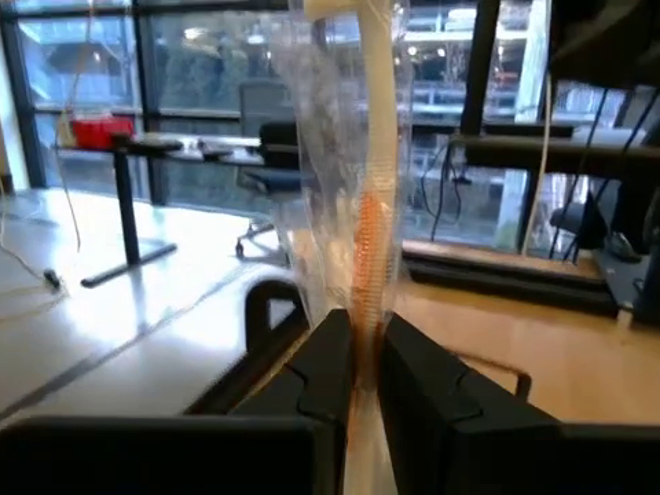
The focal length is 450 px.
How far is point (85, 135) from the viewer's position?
215.9 cm

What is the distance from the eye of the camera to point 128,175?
254.5 cm

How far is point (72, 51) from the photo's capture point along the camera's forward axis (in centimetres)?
381.1

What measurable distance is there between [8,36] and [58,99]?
70.9cm

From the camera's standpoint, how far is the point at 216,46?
3.453 metres

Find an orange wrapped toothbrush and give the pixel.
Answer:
(371, 164)

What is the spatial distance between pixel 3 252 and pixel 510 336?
3332 mm

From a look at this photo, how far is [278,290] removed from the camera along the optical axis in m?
0.465

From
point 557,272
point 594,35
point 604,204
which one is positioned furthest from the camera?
point 604,204

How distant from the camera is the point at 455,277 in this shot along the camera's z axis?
0.563m

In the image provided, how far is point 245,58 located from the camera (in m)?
3.417

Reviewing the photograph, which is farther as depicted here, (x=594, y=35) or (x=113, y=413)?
(x=113, y=413)

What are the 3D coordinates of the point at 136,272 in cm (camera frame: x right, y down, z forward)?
(-115.7, 15.3, 262.8)

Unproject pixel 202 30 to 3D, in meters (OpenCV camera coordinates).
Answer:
(-0.995, -1.691, 3.450)

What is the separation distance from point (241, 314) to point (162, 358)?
1.466 feet

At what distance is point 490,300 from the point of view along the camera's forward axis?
53.5cm

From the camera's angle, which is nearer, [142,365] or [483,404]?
[483,404]

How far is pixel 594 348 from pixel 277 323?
1.029 feet
